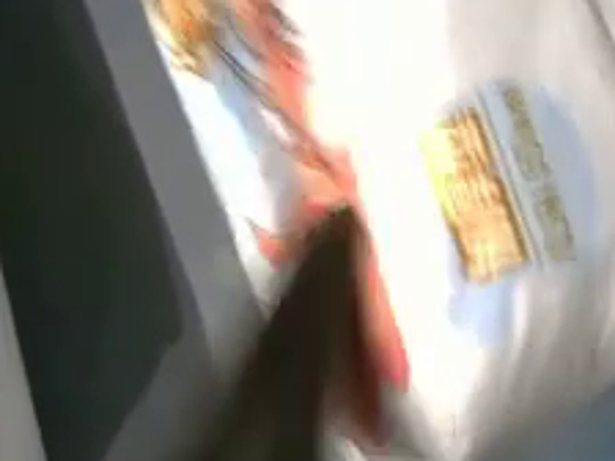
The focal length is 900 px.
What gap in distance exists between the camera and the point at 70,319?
18.1 cm

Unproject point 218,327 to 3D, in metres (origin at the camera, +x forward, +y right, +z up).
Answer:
(0.179, -0.017, -0.019)

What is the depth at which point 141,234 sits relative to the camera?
18.5 cm

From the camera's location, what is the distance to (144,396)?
0.178 meters

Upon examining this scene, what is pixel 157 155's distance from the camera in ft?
0.618

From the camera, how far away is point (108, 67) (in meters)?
0.194

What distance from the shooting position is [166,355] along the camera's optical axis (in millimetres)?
179

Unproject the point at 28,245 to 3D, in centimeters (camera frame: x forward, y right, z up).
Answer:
(18.6, -5.2, -0.3)

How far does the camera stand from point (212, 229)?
0.184 metres

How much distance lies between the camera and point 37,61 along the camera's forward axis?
195 mm

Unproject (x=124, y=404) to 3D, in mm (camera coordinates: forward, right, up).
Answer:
(177, -34, -33)

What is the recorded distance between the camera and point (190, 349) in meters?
0.179
